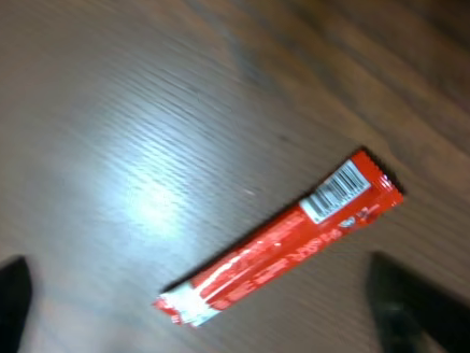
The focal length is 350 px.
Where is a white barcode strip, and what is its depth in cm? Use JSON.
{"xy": [345, 184], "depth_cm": 17.6}
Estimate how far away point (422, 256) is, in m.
0.182
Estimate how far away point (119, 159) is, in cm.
20.6
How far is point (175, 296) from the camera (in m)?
0.226
